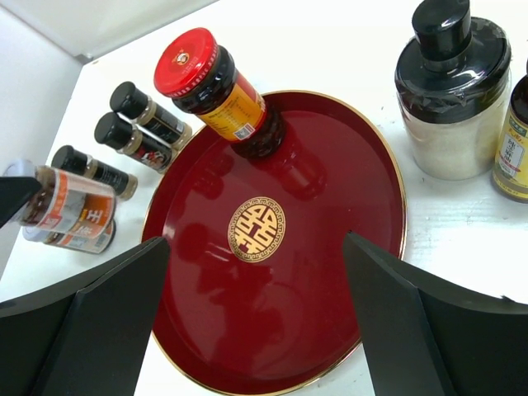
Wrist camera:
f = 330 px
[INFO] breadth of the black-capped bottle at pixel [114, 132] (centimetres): 3
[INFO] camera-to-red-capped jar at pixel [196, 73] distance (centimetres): 25
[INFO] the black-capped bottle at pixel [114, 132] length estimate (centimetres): 10
